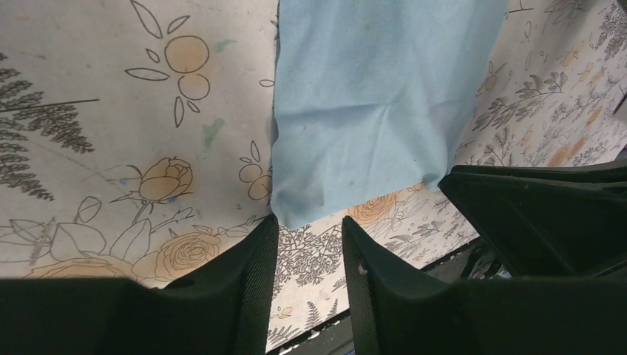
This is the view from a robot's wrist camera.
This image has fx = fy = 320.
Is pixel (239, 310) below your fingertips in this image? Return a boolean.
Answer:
True.
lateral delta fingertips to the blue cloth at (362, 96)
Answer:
23mm to the right.
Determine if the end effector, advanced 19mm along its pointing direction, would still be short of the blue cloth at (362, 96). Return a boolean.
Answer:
True
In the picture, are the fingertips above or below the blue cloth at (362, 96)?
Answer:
Below.
